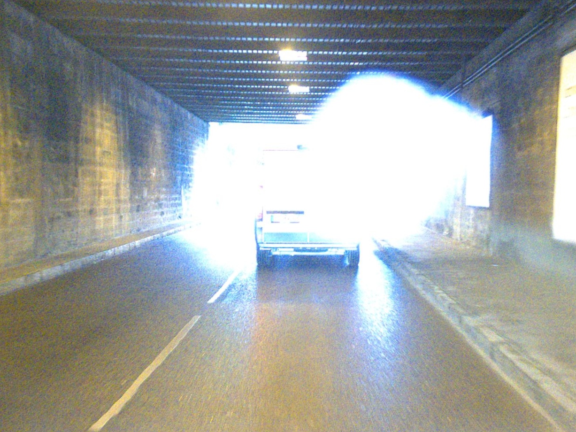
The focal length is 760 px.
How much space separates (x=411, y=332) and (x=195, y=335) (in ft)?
7.31

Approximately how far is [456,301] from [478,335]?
1.30 m

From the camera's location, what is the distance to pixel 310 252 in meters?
14.5

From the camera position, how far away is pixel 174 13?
14868 millimetres

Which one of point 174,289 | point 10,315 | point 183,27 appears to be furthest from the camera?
point 183,27

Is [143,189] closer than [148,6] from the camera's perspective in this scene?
No

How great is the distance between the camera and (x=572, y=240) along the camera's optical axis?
1024 centimetres

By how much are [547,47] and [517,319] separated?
5.71 metres

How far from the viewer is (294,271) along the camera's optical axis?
13.5m

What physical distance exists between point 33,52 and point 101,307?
20.4 ft

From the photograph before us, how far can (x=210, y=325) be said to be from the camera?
842 cm

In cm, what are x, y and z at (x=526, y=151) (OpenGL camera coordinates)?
(413, 105, -1290)

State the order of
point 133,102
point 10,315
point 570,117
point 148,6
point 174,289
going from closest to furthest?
point 10,315
point 570,117
point 174,289
point 148,6
point 133,102

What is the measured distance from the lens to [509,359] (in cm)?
647

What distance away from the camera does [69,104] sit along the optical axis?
51.6 ft

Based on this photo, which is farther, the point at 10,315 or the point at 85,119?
the point at 85,119

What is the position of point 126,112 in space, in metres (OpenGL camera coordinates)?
(-4.28, 2.62, -20.45)

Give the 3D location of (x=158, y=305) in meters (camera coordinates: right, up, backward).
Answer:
(-1.63, -1.08, -9.78)

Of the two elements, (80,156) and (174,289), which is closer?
(174,289)

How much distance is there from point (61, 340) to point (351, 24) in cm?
923

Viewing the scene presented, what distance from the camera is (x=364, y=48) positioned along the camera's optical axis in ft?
57.9

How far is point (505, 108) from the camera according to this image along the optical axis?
14.5 meters

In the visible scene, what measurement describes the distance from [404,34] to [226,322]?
31.4 feet
